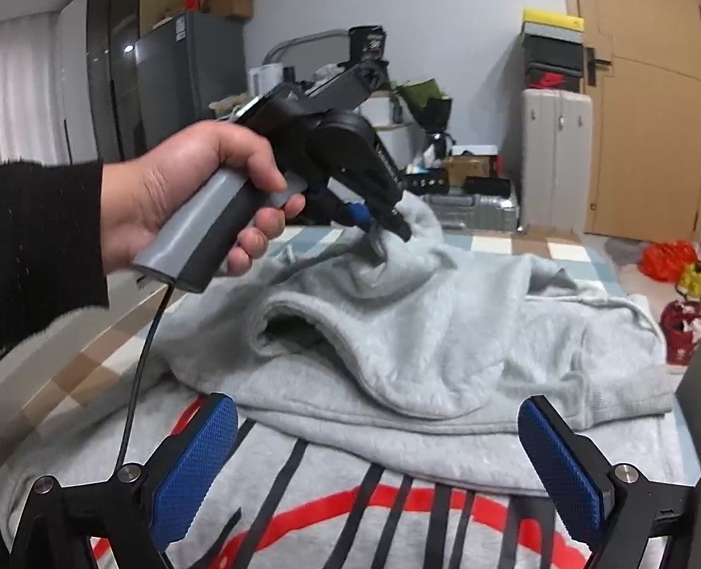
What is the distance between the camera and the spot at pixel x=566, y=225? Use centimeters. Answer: 113.6 cm
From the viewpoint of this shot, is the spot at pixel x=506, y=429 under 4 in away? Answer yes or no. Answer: no
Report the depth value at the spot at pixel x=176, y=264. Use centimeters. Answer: 16.7 cm
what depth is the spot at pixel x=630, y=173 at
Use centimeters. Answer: 126.4 cm
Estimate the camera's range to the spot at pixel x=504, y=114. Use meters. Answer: 1.424 m
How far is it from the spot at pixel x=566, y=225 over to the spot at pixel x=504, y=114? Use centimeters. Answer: 66.0 cm
